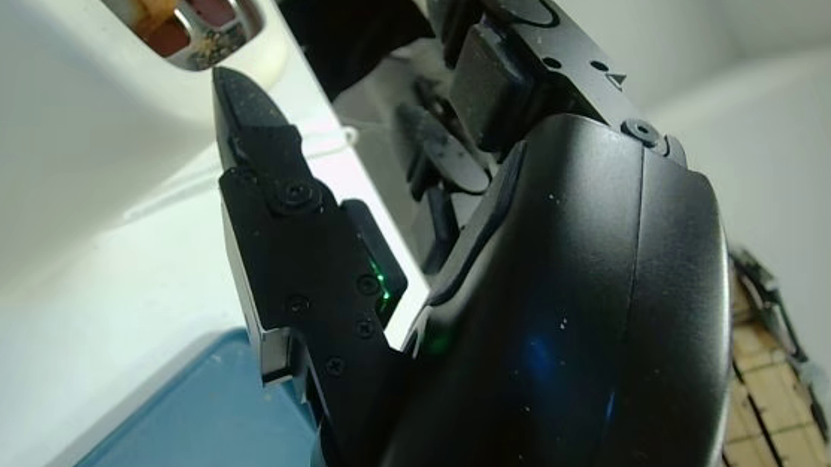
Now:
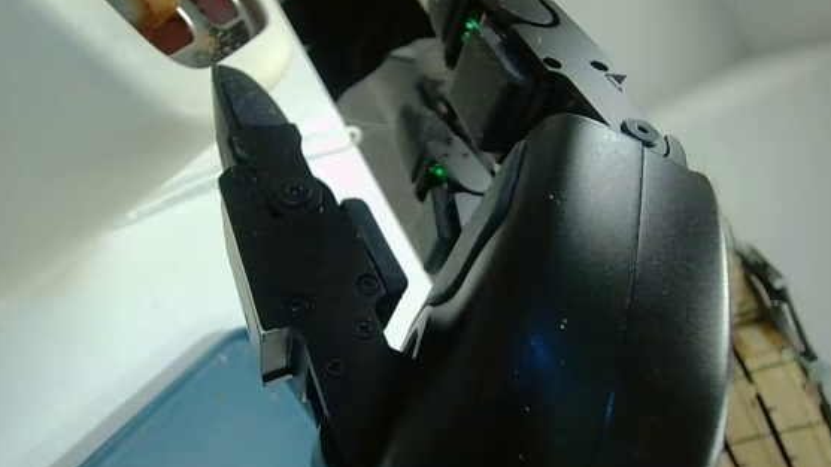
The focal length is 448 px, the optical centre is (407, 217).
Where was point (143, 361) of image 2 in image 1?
[138, 362]
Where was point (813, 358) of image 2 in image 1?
[804, 360]
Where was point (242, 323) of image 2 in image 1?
[240, 322]
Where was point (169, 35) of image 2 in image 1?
[166, 37]
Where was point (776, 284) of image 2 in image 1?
[768, 285]
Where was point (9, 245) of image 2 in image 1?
[4, 246]
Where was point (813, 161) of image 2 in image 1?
[806, 164]
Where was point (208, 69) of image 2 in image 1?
[207, 71]
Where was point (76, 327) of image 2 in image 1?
[70, 328]
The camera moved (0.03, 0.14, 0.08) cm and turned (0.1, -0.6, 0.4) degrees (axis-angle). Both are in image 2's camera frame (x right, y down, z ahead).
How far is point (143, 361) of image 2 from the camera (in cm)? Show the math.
Same point in image 1: (138, 362)
Lens distortion: small
Without the rotation = (138, 362) rotated by (-0.1, 0.6, -0.4) degrees = (145, 364)
Shift in y = 364 - 361 = 3 px, too small to triangulate
Depth by eye: about 24.5 cm
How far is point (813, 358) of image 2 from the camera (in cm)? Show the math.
Same point in image 1: (804, 360)
Lens distortion: small
Without the rotation = (804, 360) rotated by (-0.1, 0.6, -0.4) degrees = (814, 359)
Shift in x = 814 - 813 = 1 px, too small to triangulate
Depth by eye: about 217.1 cm
